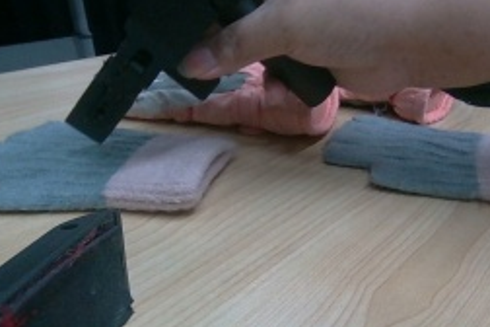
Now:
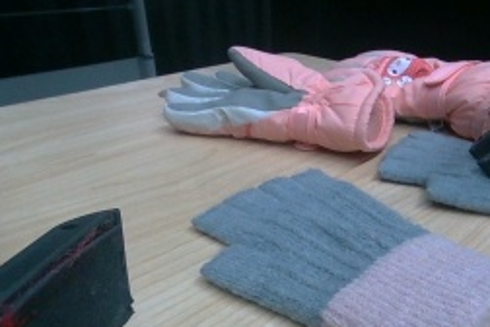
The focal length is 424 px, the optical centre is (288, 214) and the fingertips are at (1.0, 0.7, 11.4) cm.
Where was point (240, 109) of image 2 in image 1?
[180, 92]
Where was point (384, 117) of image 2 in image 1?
[328, 100]
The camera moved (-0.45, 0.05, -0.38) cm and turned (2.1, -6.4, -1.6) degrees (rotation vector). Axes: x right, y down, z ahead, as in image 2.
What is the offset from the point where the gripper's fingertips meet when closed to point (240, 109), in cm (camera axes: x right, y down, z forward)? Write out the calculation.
In image 1: (180, 92)
Lens distortion: small
Corrected for the turn = (180, 92) rotated by (-2.1, 6.4, 1.6) degrees = (233, 109)
Disparity in x = 233 − 240 = -7 px, too small to triangulate
Estimated depth ≈ 33.5 cm
Right of the camera = (x − centre x) × depth ÷ focal length = (240 − 288) × 33.5 ÷ 424 = -3.8 cm
Down from the camera = (y − centre y) × depth ÷ focal length = (109 − 214) × 33.5 ÷ 424 = -8.3 cm
From the fingertips = (right, down, depth) − fingertips = (-3.8, -8.3, 33.5) − (1.0, 0.7, 11.4) = (-4.8, -9.0, 22.1) cm
Would closing now pinch that exact spot? no
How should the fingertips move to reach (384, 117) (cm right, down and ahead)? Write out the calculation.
In image 1: (328, 100)
Lens distortion: small
Corrected for the turn = (328, 100) rotated by (-2.1, 6.4, 1.6) degrees = (379, 117)
Disparity in x = 379 − 384 = -5 px, too small to triangulate
Estimated depth ≈ 32.0 cm
Right of the camera = (x − centre x) × depth ÷ focal length = (384 − 288) × 32.0 ÷ 424 = 7.2 cm
Down from the camera = (y − centre y) × depth ÷ focal length = (117 − 214) × 32.0 ÷ 424 = -7.3 cm
From the fingertips = (right, down, depth) − fingertips = (7.2, -7.3, 32.0) − (1.0, 0.7, 11.4) = (6.2, -8.0, 20.6) cm
Would closing now pinch that exact spot? no
